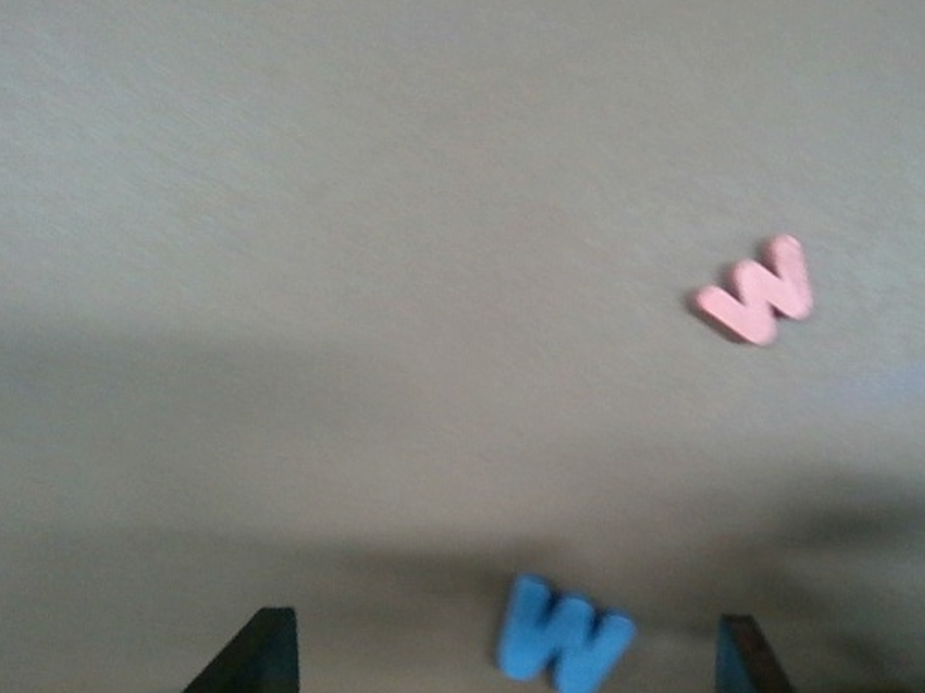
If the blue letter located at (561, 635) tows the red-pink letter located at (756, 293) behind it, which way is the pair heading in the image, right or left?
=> left
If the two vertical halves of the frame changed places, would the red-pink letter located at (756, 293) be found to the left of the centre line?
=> yes
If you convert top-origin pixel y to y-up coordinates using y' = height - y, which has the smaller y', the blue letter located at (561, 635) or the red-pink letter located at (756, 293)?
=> the blue letter
